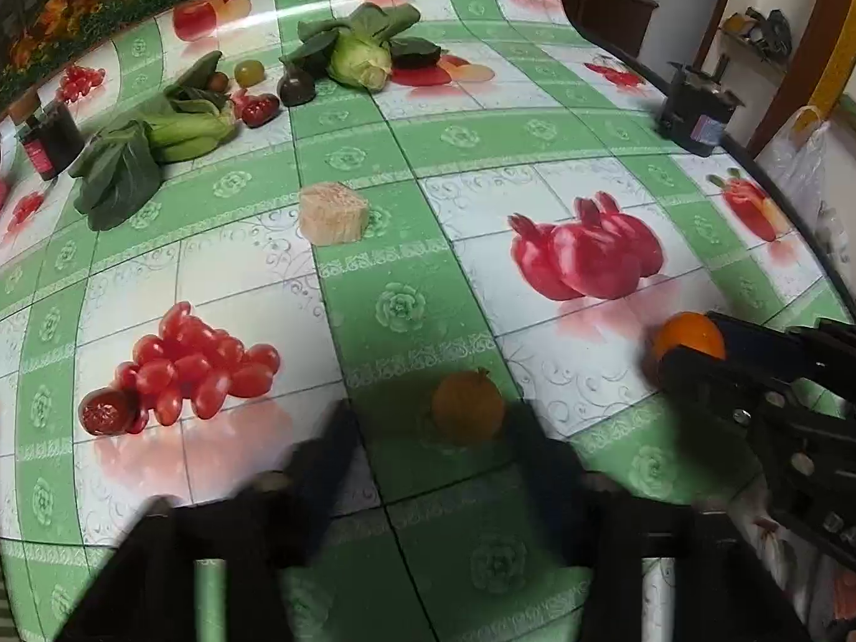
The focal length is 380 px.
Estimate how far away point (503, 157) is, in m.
0.20
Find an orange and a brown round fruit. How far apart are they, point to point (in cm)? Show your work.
Orange: at (692, 330), depth ≈ 12.1 cm
Brown round fruit: at (467, 403), depth ≈ 11.3 cm
Gap across the image ≈ 9.0 cm
Depth gap = 12.1 - 11.3 = 0.8 cm
Total distance = sqrt(gap across the image^2 + depth gap^2) = sqrt(9.0^2 + 0.8^2) = 9.0 cm
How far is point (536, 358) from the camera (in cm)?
14.3
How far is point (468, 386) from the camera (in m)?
0.12
